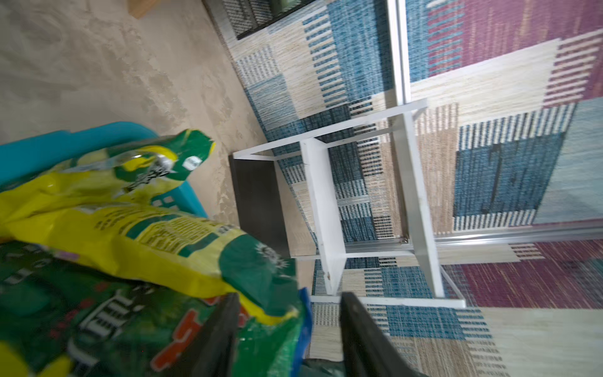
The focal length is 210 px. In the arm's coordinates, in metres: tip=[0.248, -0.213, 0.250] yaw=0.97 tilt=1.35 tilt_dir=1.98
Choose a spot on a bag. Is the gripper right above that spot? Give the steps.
Bag: pixel (122, 326)
Spot straight below the gripper: (29, 304)
Gap right in the picture ≈ -0.018 m, after correcting for the viewing angle (in raw pixels, the point is right of the landing spot)
Gap up in the picture ≈ -0.010 m
Picture right, in the arm's axes = (cos(yaw), sin(yaw)) = (cos(0.97), sin(0.97)) = (0.565, 0.825)
Picture up, in the arm's axes = (-sin(yaw), cos(yaw)) = (-0.825, 0.565)
Move = gap right × picture right + gap up × picture up = -0.018 × (0.565, 0.825) + (-0.010) × (-0.825, 0.565) = (-0.002, -0.020) m
Goal = tip + move = (0.248, -0.213) + (-0.002, -0.020) = (0.246, -0.233) m
Distance to move = √((-0.002)² + (-0.020)²) = 0.02010 m
Lined up (within 0.02 m)? 0.02010 ≥ 0.02, so no
